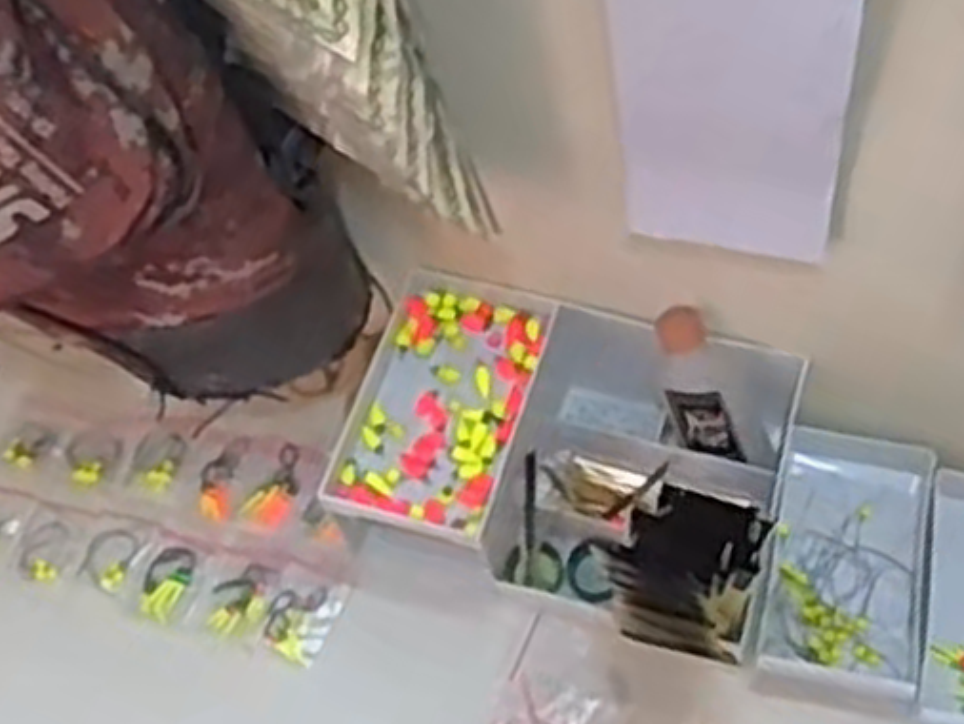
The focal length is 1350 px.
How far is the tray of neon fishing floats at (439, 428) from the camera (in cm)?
73.0
